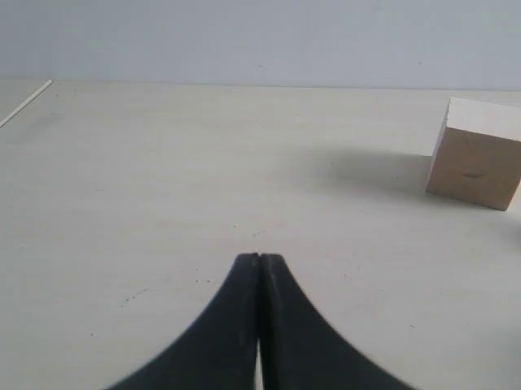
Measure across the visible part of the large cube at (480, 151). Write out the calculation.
Actual size ≈ 11.1 cm
Endpoints: (468, 203), (492, 103)
Apparent size = √((492 − 468)² + (203 − 103)²) = 103 px
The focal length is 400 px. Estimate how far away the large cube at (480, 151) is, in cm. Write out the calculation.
Distance from the camera = focal length × actual size ÷ apparent size = 400 × 11.1 ÷ 103 = 43.1 cm
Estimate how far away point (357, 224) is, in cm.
39.6
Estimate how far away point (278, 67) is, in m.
0.642
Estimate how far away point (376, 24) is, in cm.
60.0
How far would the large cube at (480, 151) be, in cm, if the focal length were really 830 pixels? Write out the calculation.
Distance from the camera = focal length × actual size ÷ apparent size = 830 × 11.1 ÷ 103 = 89.4 cm
